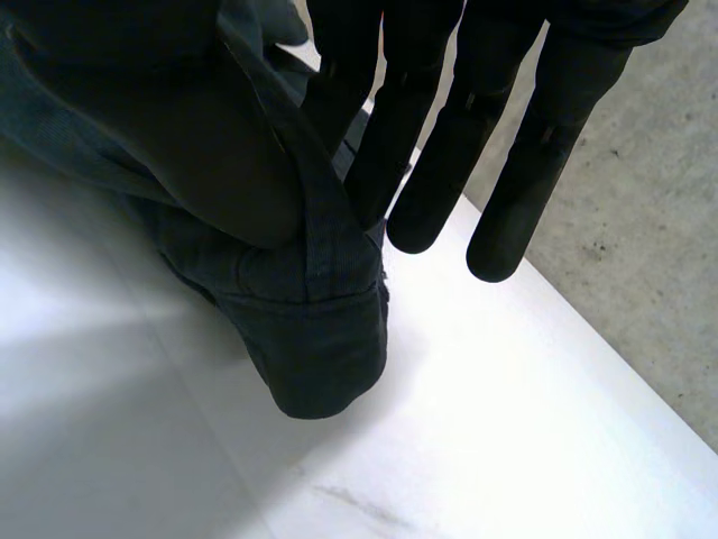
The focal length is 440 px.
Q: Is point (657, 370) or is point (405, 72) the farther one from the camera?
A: point (657, 370)
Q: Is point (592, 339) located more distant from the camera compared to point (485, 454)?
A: yes
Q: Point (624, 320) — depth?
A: 542 millimeters
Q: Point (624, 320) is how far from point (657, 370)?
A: 68 millimeters
